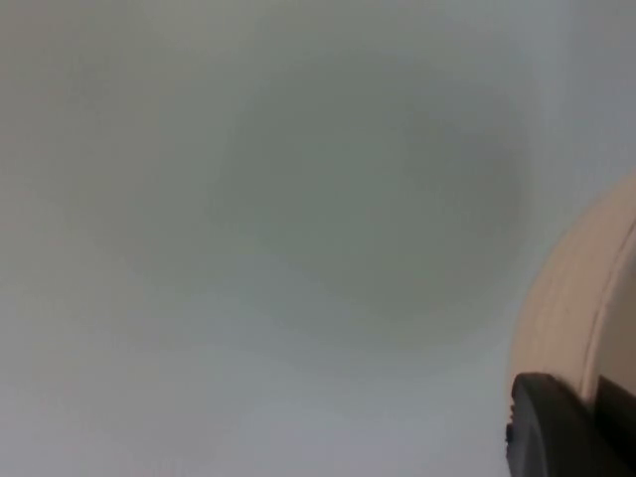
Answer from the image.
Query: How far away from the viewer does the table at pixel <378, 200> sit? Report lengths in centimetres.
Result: The table at pixel <378, 200> sits about 29.6 centimetres away.
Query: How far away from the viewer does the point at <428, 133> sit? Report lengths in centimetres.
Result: The point at <428, 133> sits about 30.2 centimetres away.
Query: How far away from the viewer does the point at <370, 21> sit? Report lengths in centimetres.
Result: The point at <370, 21> sits about 29.7 centimetres away.
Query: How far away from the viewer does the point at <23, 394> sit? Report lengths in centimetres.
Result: The point at <23, 394> sits about 26.0 centimetres away.
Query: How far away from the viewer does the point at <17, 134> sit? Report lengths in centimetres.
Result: The point at <17, 134> sits about 26.2 centimetres away.
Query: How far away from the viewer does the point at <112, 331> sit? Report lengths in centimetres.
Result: The point at <112, 331> sits about 26.9 centimetres away.
